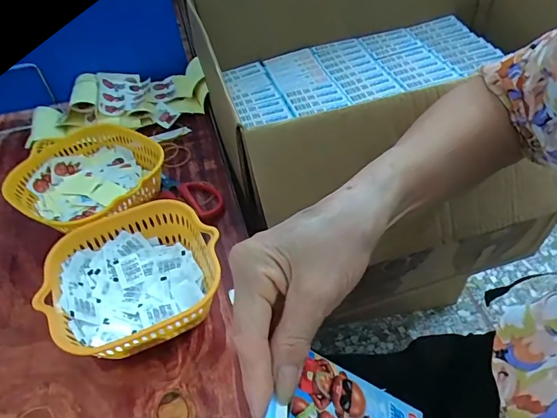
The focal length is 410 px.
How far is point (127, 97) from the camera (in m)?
0.57
